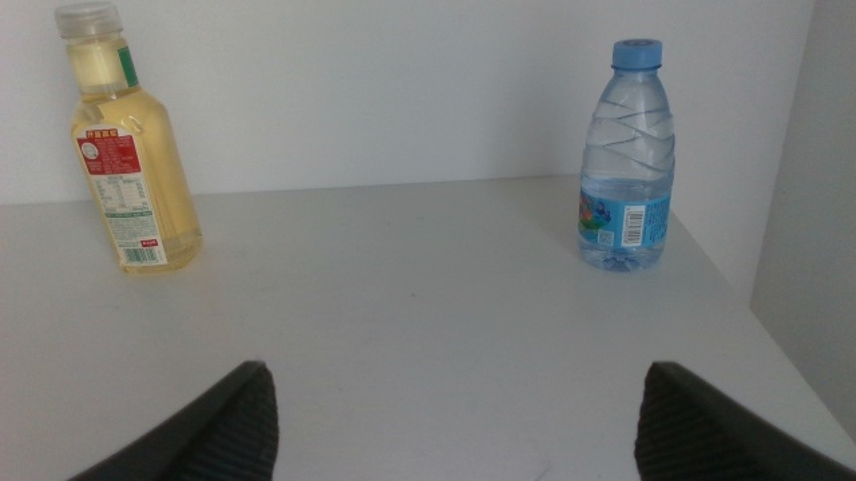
the bottle at [123, 139] distance (gripper tips): 412 mm.
